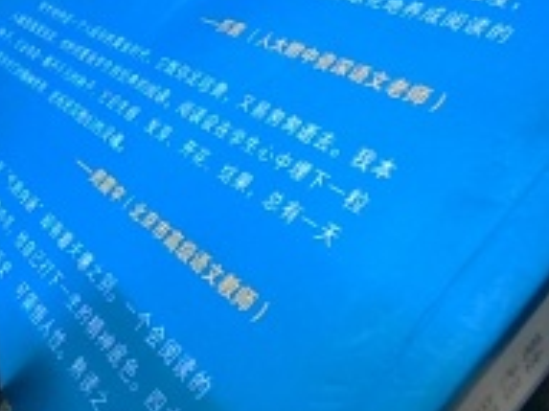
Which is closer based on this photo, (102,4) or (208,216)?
(208,216)

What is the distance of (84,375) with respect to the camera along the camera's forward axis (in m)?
0.077

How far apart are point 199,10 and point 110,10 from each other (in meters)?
0.029

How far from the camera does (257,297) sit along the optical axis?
0.237 ft

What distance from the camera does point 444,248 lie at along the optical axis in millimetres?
66

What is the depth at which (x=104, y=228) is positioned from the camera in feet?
0.297

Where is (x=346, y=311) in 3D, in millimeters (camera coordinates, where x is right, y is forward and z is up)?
(8, 66, -11)

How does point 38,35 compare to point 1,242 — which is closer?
point 1,242

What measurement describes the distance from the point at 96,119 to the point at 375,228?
57mm

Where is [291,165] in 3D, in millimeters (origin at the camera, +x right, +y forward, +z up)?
(2, 81, 5)

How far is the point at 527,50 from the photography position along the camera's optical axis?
0.074 metres

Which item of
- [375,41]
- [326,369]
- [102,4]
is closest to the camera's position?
[326,369]

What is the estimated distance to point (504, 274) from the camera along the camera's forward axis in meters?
0.062

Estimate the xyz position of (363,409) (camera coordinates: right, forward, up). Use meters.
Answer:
(0.009, 0.060, -0.020)

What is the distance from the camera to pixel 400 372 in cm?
6.1

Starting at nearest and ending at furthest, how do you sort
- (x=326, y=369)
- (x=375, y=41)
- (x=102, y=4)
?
(x=326, y=369) → (x=375, y=41) → (x=102, y=4)

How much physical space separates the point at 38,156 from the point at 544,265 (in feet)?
0.276

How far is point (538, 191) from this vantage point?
6.5cm

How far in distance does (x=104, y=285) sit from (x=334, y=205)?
3.4cm

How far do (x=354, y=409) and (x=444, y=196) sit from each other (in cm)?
2.5

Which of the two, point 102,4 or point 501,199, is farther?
point 102,4

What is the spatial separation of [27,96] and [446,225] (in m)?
0.093

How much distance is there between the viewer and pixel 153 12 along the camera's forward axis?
4.60 inches
